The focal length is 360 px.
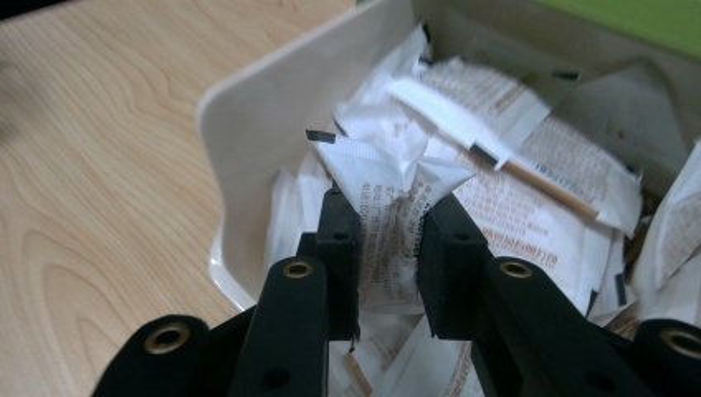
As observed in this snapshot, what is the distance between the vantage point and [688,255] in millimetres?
96

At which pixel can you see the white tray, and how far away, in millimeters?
[248, 141], 118 millimeters

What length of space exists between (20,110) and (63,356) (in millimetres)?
199

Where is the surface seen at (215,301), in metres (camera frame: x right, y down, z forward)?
(-0.066, 0.051, 0.177)

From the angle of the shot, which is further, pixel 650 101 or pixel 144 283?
pixel 144 283

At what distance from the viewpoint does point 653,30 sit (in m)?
0.093

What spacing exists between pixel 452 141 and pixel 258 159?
6.8 cm

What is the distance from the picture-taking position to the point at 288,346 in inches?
2.07

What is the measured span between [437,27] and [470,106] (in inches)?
1.95

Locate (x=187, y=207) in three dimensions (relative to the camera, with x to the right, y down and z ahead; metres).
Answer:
(-0.095, 0.006, 0.210)

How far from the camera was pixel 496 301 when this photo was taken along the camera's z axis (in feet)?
0.214

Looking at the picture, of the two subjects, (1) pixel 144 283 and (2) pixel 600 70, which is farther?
(1) pixel 144 283

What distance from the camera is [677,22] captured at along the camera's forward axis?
92 millimetres

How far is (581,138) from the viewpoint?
13.1 centimetres

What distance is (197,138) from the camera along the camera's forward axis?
24.5cm

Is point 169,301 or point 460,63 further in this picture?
point 169,301

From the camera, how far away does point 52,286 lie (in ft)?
0.587

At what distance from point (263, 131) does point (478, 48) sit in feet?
0.328
